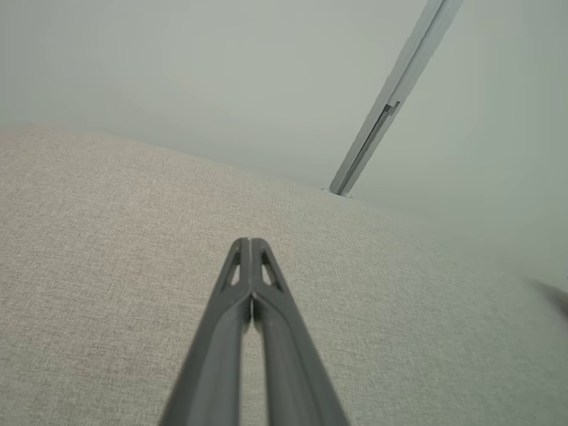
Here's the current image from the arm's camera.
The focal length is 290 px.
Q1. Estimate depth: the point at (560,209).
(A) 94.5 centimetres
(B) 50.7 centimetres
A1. A

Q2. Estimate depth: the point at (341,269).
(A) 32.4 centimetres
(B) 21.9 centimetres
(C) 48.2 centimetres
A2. A

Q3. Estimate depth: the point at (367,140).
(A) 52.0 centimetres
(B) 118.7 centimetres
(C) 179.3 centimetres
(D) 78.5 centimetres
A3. D

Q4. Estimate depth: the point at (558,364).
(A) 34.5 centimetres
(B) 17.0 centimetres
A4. A

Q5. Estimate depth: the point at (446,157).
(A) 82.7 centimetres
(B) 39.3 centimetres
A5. A

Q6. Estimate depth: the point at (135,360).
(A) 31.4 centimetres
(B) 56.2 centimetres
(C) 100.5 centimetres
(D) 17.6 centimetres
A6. D

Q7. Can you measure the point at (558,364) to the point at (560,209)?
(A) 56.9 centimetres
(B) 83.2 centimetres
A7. B

